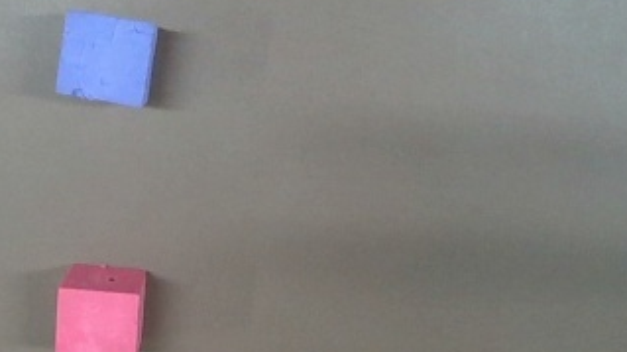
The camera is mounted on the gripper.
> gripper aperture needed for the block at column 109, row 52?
6.2 centimetres
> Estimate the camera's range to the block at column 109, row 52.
52.8 centimetres
